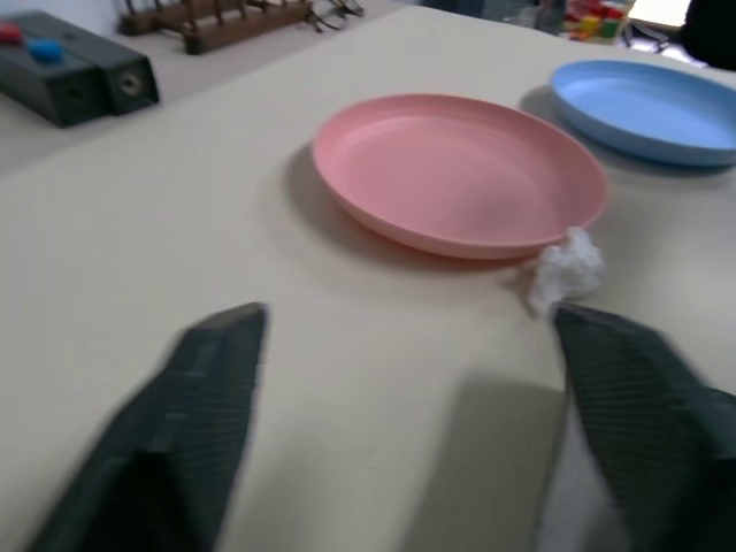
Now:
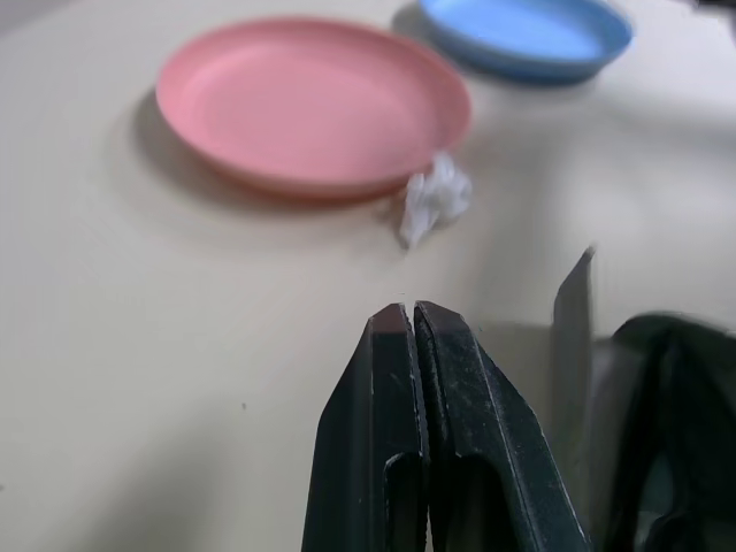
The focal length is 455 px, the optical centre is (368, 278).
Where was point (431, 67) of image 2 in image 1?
[565, 146]
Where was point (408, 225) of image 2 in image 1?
[538, 295]
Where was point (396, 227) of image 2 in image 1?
[522, 295]
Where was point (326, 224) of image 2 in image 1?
[454, 284]
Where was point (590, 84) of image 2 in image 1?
[732, 174]
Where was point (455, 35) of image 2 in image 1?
[589, 118]
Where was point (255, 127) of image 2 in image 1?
[394, 187]
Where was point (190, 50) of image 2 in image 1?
[343, 116]
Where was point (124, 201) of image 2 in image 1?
[274, 241]
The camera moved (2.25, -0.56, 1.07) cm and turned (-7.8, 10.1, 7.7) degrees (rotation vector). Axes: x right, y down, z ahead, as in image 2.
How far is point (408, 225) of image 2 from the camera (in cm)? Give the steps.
Match in image 1: (538, 295)
Lens distortion: small
Without the rotation = (538, 295) rotated by (7.8, -10.1, -7.7) degrees = (449, 217)
Disparity in x = 449 - 408 = 41 px
Pixels from centre = 449 - 368 = 81 px
Depth = (focal length * move right - pixels from centre * move ahead) / disparity = (455 * 2.25 - 81 * 1.07) / 41 = (1023.75 - 86.67) / 41 = 937.08 / 41 = 22.9 cm
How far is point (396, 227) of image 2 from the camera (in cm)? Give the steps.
Match in image 1: (522, 295)
Lens distortion: small
Without the rotation = (522, 295) rotated by (7.8, -10.1, -7.7) degrees = (434, 219)
Disparity in x = 434 - 396 = 38 px
Pixels from centre = 434 - 368 = 66 px
Depth = (focal length * move right - pixels from centre * move ahead) / disparity = (455 * 2.25 - 66 * 1.07) / 38 = (1023.75 - 70.62) / 38 = 953.13 / 38 = 25.1 cm
